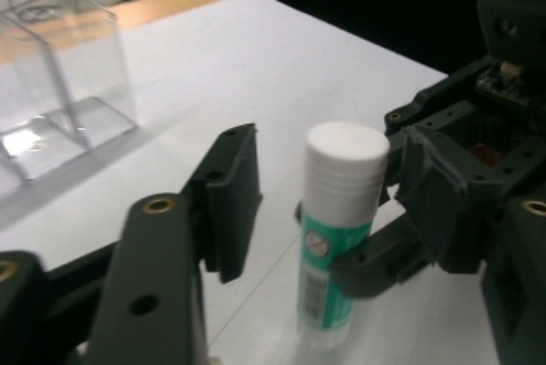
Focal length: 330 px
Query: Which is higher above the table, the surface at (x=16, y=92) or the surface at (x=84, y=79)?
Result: the surface at (x=84, y=79)
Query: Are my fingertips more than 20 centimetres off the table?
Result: no
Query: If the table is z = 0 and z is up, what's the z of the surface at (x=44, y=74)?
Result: 6.3 centimetres
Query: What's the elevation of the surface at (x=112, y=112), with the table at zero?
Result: 2.3 centimetres
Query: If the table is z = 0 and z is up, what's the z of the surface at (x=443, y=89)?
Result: 11.1 centimetres
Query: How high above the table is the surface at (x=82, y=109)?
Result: 3.6 centimetres
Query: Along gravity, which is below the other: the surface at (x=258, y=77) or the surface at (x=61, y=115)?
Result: the surface at (x=258, y=77)
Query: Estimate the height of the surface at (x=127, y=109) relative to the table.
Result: 1.9 centimetres
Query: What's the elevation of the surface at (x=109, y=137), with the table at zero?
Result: 0.0 centimetres
